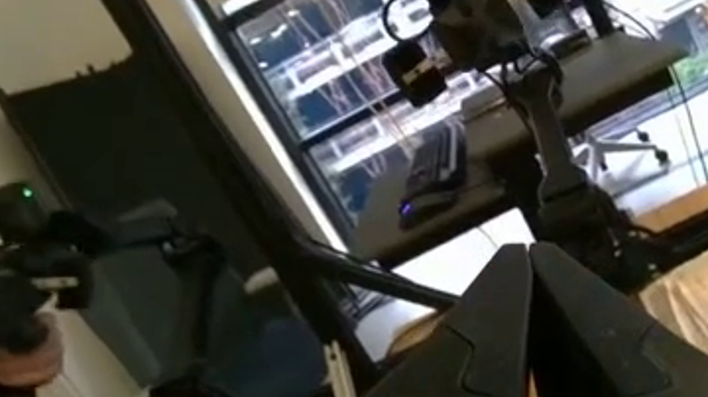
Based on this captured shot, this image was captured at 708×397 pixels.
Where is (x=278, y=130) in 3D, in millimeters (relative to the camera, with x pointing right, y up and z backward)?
(-420, 398, -3822)

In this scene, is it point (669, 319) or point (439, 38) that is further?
point (669, 319)

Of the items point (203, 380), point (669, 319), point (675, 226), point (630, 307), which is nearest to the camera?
point (630, 307)

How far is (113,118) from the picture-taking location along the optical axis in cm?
331.2

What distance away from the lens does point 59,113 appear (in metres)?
3.32

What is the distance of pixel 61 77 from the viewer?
366.4 cm

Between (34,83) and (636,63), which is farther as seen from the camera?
(34,83)

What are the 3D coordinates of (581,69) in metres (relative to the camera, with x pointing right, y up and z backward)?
(0.512, 0.291, -1.366)

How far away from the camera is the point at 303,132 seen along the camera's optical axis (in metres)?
3.85

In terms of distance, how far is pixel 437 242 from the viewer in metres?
1.25

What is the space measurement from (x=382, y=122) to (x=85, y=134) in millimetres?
1500

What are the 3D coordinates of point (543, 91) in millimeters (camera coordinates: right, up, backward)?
(234, 132, -754)

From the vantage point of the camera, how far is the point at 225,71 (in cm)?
370.7

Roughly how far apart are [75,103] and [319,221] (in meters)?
1.37

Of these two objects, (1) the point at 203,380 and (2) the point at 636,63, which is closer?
(1) the point at 203,380

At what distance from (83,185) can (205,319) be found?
96.64 inches

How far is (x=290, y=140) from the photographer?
3.85 meters

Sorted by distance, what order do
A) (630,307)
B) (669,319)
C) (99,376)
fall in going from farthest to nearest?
(99,376), (669,319), (630,307)

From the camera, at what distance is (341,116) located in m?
3.77

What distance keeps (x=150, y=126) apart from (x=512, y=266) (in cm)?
336.0

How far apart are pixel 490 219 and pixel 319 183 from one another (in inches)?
107.02

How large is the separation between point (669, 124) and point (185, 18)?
2759 millimetres

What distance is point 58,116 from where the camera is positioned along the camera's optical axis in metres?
3.31
